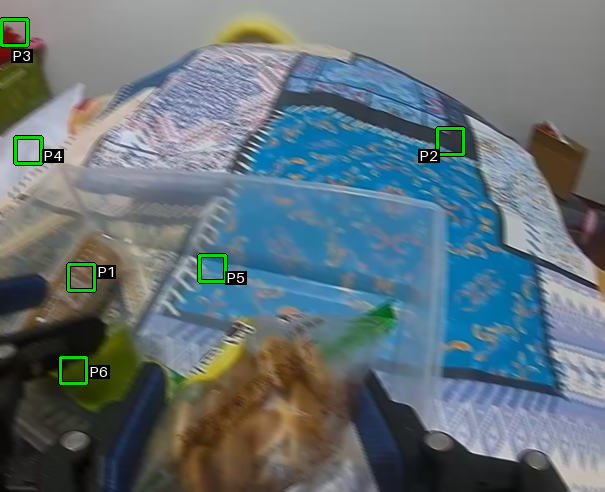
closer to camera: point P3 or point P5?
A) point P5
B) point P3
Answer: A)
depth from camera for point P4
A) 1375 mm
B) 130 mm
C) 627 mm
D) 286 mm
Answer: C)
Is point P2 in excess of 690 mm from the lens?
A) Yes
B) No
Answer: B)
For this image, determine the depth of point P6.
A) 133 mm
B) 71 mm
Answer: A)
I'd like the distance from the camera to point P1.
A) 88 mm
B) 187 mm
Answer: B)
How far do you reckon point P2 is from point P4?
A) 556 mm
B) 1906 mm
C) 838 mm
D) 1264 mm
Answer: C)
